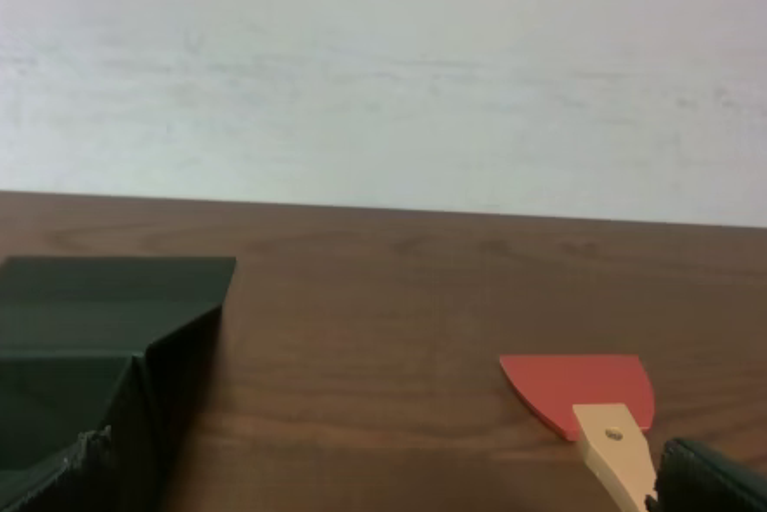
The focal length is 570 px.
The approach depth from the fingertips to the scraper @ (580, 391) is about 0.219 metres.
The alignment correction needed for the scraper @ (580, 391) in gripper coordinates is 0.121 metres to the right and 0.138 metres down.
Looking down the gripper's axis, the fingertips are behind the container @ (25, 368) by 0.148 metres.
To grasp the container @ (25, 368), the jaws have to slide left.
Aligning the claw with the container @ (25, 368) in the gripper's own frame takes 0.169 metres to the left and 0.076 metres down.
